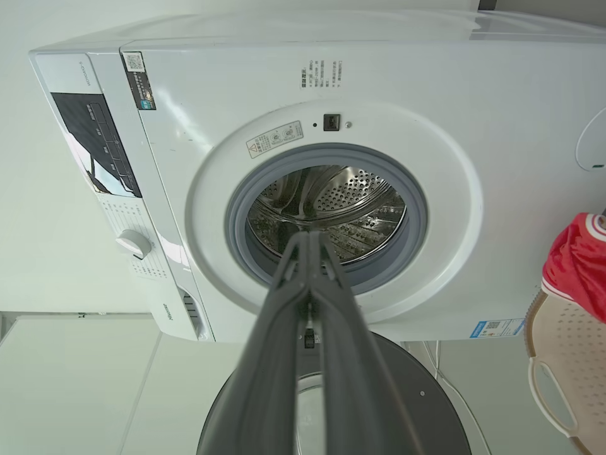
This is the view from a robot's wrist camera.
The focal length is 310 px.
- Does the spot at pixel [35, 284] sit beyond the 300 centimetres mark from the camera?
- no
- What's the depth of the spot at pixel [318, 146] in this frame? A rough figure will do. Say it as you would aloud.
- forty-four centimetres
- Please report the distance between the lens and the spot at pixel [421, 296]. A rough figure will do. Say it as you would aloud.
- sixty-two centimetres
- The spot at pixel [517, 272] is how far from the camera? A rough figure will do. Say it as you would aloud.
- fifty-seven centimetres
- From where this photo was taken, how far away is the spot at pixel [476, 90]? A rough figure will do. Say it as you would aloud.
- thirty-seven centimetres
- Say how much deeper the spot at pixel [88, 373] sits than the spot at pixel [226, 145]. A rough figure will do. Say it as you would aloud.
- ninety-three centimetres
